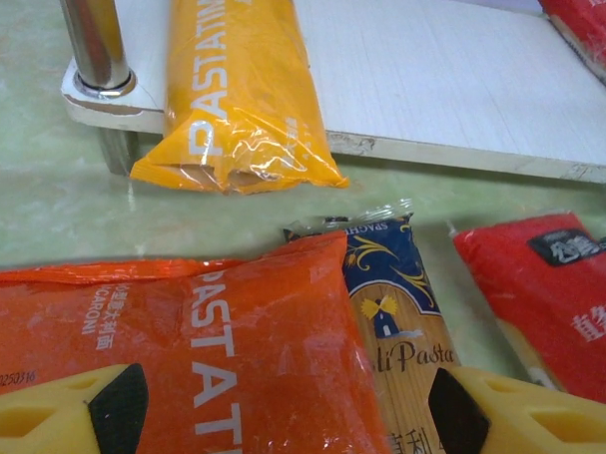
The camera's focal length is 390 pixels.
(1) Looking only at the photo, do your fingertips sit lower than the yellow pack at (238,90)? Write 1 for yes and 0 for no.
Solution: 1
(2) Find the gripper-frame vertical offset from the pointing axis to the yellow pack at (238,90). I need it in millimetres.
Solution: 46 up
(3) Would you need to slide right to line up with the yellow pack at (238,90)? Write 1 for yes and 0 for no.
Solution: 0
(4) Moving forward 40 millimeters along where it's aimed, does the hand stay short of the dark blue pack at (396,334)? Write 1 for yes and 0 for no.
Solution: 1
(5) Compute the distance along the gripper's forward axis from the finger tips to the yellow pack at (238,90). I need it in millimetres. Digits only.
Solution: 111
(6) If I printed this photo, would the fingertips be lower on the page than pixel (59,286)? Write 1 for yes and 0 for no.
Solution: 1
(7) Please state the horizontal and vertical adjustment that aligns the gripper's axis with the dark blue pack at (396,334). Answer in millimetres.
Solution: 51 to the right, 62 down
